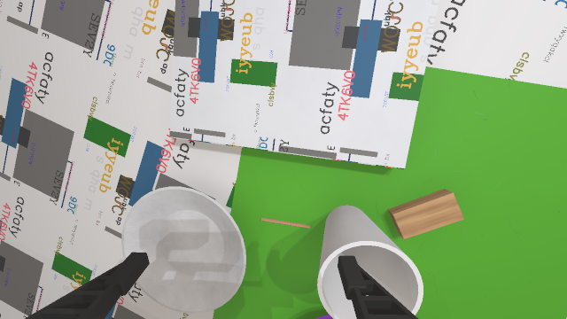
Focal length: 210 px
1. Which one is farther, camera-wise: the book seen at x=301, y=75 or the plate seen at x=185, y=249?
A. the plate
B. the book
A
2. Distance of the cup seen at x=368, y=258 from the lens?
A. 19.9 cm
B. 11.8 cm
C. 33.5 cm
A
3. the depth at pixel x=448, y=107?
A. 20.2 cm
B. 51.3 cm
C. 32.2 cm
A
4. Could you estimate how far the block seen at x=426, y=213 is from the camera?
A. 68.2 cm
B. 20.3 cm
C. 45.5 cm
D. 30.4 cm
B
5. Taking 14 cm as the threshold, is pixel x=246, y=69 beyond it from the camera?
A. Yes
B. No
A
